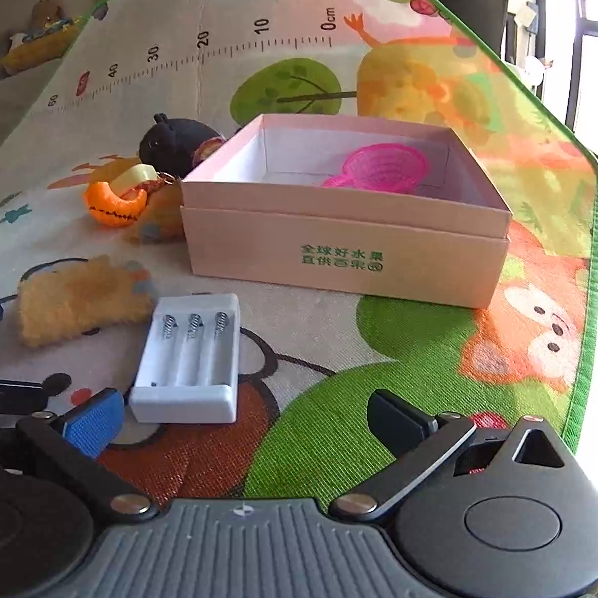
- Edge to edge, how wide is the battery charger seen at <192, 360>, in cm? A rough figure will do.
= 5
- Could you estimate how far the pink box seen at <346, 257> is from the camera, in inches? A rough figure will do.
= 9
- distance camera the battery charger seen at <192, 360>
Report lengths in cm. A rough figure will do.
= 19
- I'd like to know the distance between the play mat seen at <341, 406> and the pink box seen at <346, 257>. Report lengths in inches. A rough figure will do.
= 3
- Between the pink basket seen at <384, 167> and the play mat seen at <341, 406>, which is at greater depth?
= pink basket
